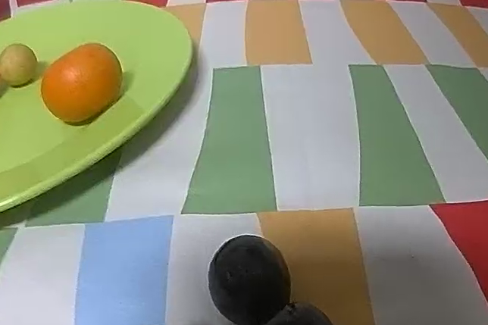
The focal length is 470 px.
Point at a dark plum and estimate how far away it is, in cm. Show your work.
Pixel: (246, 277)
Endpoints: (214, 303), (282, 257)
Size in pixels = sqrt((282 - 214)^2 + (303 - 257)^2) = 82 px
Real size: about 2.5 cm
Depth = focal length * real size / size in pixels = 470 * 2.5 / 82 = 14.3 cm
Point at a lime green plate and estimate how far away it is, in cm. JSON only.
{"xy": [10, 151], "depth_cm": 20.3}
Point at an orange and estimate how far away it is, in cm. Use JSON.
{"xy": [82, 82], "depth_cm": 19.4}
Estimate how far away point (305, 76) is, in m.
0.25
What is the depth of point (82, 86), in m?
0.20
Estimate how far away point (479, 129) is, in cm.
22.0
